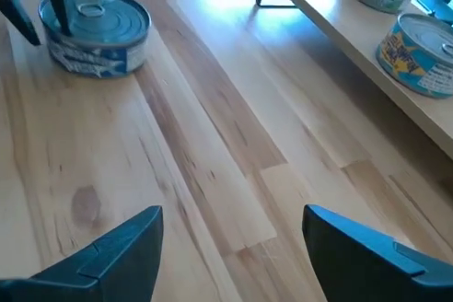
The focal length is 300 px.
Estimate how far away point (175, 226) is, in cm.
18.8
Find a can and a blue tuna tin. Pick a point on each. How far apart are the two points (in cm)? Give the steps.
Can: at (102, 52), depth ~ 23.2 cm
Blue tuna tin: at (434, 59), depth ~ 24.5 cm
Offset in the image plane ~ 26.8 cm
Depth offset = 24.5 - 23.2 = 1.3 cm
Straight-line distance = sqrt(offset in the image plane**2 + depth offset**2) = sqrt(26.8**2 + 1.3**2) = 26.8 cm
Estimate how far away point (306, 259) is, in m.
0.20
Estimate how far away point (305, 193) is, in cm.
22.9
